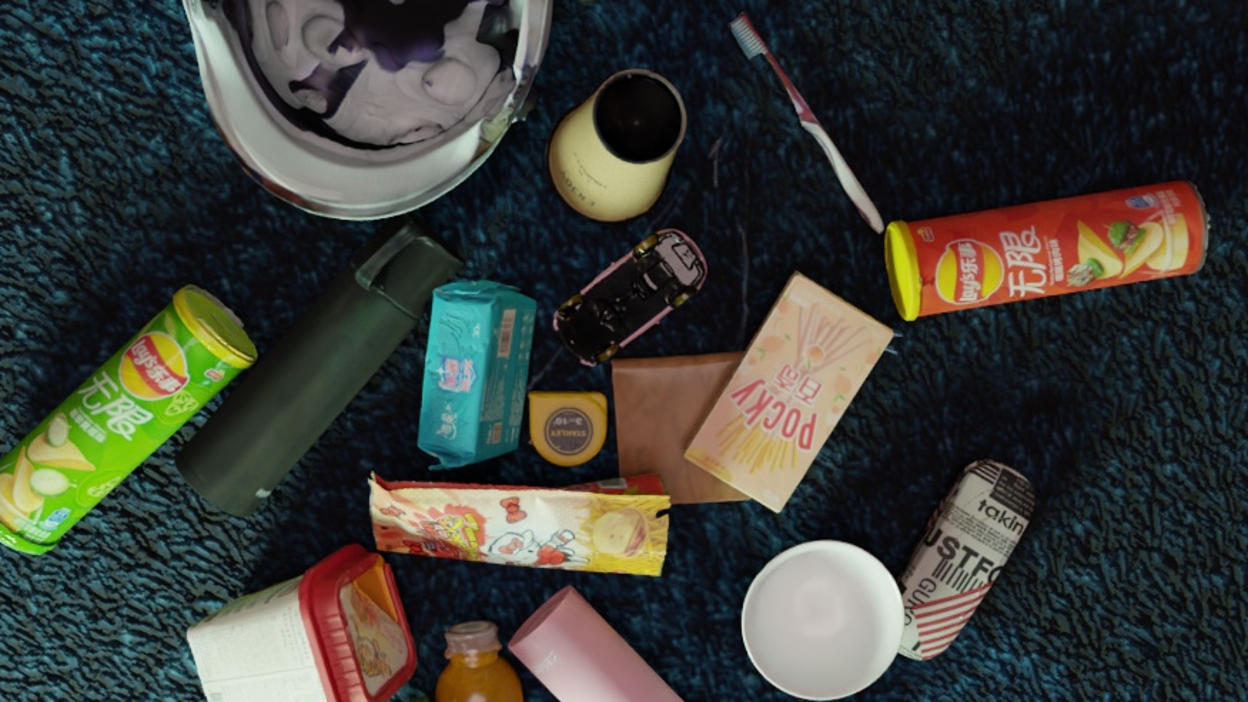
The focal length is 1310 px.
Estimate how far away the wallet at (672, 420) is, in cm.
97.4
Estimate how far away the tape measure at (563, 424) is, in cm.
96.3
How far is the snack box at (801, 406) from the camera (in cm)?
94.7
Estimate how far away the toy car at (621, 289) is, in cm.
95.0
